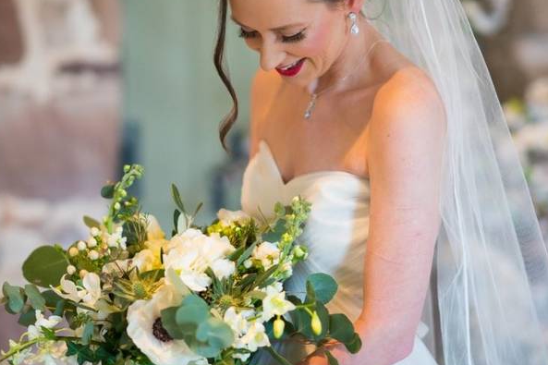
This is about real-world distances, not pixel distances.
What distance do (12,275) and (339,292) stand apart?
164 centimetres

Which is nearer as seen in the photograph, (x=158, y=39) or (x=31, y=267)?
(x=31, y=267)

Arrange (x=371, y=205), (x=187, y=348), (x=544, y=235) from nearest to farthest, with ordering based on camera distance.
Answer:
(x=187, y=348) < (x=371, y=205) < (x=544, y=235)

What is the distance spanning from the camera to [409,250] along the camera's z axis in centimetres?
145

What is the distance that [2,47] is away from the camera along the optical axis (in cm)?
294

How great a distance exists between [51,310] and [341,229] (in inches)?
20.3

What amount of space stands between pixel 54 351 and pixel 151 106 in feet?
6.51

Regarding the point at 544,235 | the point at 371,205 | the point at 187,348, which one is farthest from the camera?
the point at 544,235

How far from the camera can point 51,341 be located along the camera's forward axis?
54.2 inches

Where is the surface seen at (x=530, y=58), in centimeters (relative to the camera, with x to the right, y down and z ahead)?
(82, -39, 295)

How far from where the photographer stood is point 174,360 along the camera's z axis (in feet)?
4.16

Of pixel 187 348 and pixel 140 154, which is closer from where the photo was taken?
pixel 187 348

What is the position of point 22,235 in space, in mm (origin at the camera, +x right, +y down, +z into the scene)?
(-821, 172, 2990)

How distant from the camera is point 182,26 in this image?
3270 mm

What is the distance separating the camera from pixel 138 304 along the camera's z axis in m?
1.30

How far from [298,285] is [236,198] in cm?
161

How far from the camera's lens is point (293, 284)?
169 cm

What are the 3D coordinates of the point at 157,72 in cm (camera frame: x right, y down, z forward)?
(-42, -39, 328)

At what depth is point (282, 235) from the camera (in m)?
1.44

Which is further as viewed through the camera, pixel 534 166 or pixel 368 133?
pixel 534 166

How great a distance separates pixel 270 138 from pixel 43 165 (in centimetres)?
133

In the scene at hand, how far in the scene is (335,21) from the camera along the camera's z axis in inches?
62.8

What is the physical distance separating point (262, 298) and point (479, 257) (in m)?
0.52
